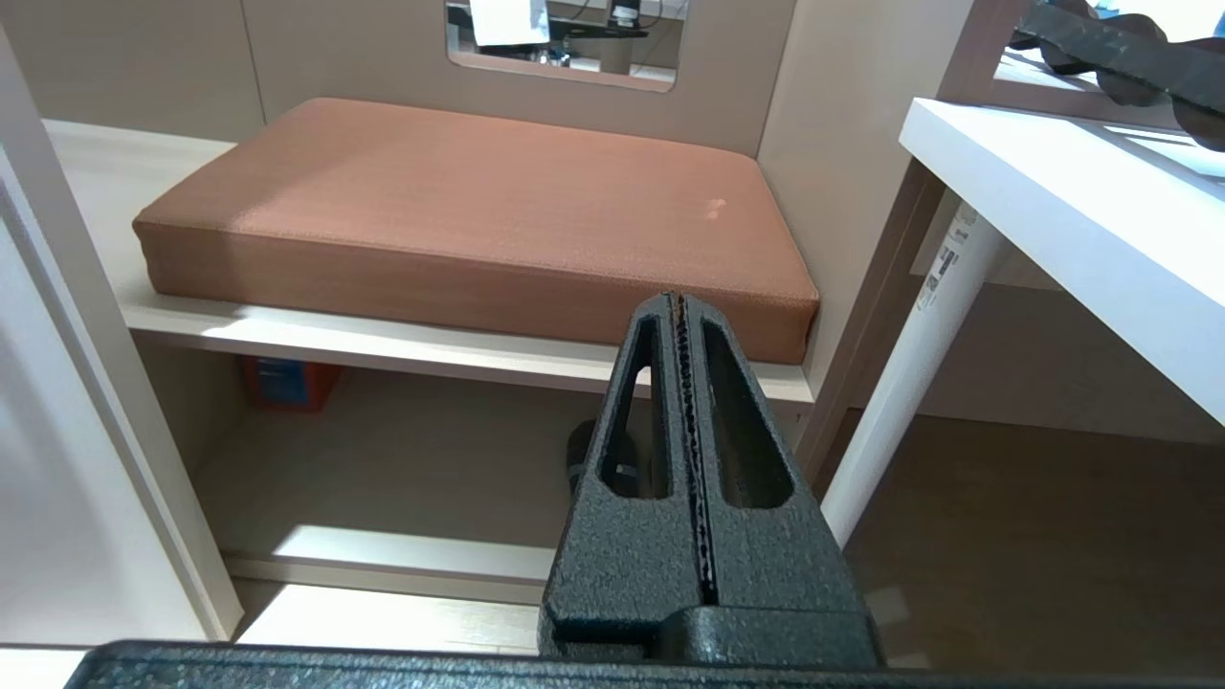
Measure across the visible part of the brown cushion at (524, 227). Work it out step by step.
Real span ≈ 65.2 cm
Endpoints: (174, 187), (802, 260)
Span in the image = √((802 − 174)² + (260 − 187)²) = 632 px
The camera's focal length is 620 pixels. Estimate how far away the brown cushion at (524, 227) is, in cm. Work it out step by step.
Depth = focal length × real span / span in the image = 620 × 65.2 / 632 = 64.0 cm
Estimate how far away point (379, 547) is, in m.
0.811
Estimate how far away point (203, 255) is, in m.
0.587
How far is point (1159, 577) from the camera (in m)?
1.027
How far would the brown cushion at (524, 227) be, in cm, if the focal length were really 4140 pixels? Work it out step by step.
Depth = focal length × real span / span in the image = 4140 × 65.2 / 632 = 427.1 cm
